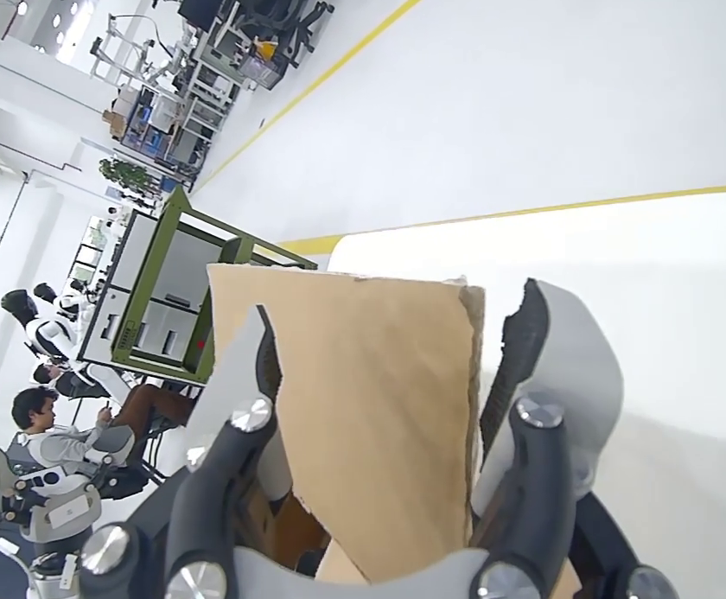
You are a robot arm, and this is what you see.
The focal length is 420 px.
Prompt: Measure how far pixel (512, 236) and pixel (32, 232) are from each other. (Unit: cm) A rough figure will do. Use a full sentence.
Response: Measured point to point, pixel (512, 236) and pixel (32, 232) are 725 cm apart.

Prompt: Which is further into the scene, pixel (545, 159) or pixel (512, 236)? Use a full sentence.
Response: Measured from the camera, the farther of pixel (545, 159) and pixel (512, 236) is pixel (545, 159).

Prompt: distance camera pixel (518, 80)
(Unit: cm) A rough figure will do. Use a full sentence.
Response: Measured from the camera, pixel (518, 80) is 136 cm away.

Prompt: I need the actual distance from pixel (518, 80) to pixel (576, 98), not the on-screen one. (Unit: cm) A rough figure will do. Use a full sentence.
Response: Pixel (576, 98) lies at a distance from pixel (518, 80) of about 30 cm.

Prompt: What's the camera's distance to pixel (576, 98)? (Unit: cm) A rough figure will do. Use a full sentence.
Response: The depth of pixel (576, 98) is 112 cm.

